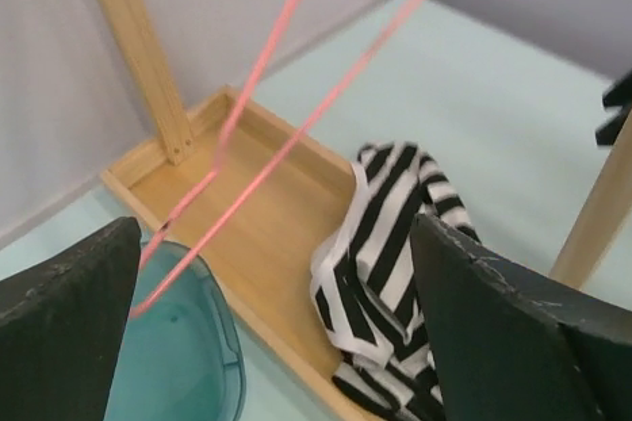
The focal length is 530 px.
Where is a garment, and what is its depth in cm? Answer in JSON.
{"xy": [364, 293], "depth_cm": 52.2}
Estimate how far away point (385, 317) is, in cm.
51.9
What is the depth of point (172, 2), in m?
0.738
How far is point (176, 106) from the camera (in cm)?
72.5
